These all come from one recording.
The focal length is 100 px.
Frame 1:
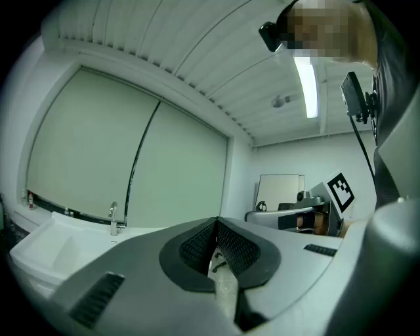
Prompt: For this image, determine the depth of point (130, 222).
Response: 108 centimetres, roughly.

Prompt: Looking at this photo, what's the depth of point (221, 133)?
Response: About 243 centimetres from the camera.

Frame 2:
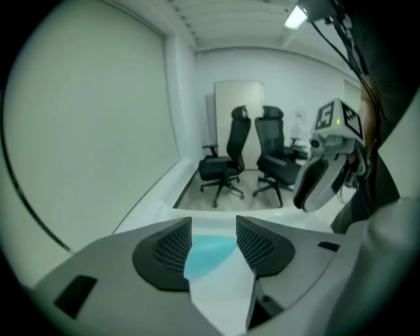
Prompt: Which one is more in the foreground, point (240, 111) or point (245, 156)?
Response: Closer: point (240, 111)

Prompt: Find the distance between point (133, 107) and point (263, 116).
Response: Best guess: 145 centimetres.

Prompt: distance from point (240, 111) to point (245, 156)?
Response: Roughly 106 centimetres.

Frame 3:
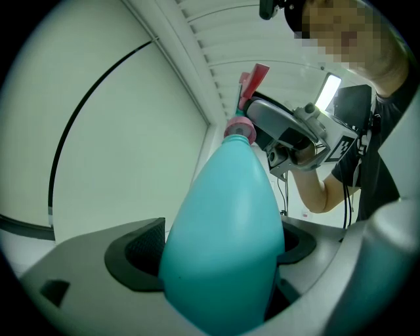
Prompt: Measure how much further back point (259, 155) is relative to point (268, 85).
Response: Around 145 centimetres deeper.

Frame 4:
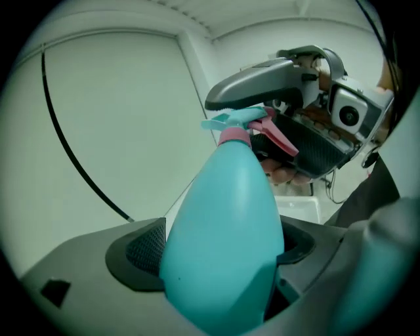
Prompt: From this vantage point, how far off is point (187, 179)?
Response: Point (187, 179) sits about 133 centimetres away.

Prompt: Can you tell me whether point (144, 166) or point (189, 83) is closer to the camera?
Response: Point (144, 166) is nearer.

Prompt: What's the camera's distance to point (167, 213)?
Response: About 104 centimetres from the camera.

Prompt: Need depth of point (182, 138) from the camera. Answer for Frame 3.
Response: Close to 147 centimetres.

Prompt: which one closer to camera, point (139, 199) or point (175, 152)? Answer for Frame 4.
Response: That would be point (139, 199).

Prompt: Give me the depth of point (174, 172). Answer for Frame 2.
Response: I'd estimate 139 centimetres.

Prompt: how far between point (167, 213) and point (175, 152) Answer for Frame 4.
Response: They're about 73 centimetres apart.

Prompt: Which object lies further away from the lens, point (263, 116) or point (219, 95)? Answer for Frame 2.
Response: I think point (219, 95).

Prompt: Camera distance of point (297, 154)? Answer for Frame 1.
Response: I'd say 211 centimetres.

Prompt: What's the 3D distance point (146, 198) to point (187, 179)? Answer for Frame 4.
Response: Around 58 centimetres.

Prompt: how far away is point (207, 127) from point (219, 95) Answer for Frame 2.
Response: Close to 82 centimetres.

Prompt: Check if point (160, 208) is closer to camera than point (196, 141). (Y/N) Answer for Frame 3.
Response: Y

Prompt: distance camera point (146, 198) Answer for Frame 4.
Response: Roughly 86 centimetres from the viewpoint.

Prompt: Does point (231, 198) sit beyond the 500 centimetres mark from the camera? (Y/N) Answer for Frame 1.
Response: N

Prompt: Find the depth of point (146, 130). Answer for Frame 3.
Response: About 92 centimetres from the camera.

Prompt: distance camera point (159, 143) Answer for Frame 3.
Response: Looks like 111 centimetres.

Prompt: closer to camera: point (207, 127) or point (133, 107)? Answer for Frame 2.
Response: It's point (133, 107).

